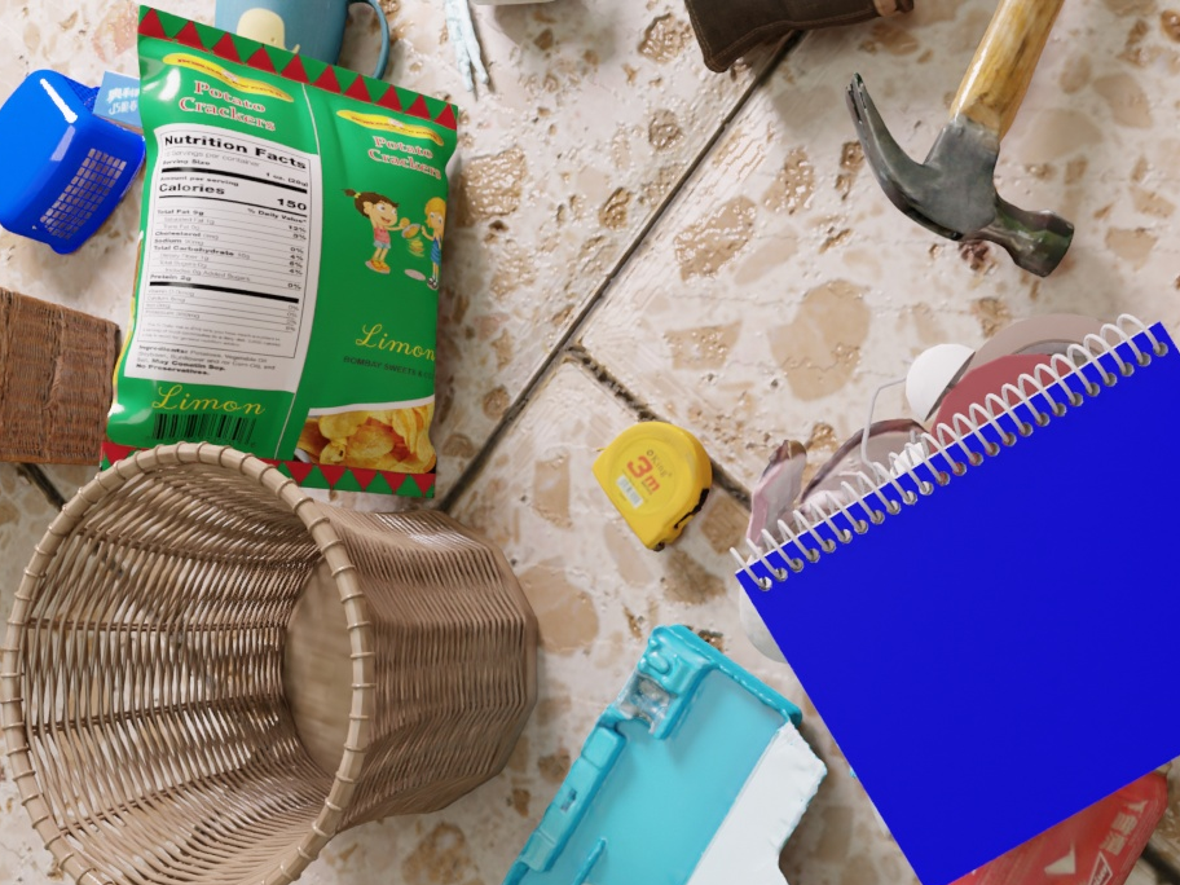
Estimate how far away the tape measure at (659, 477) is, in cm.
66.9
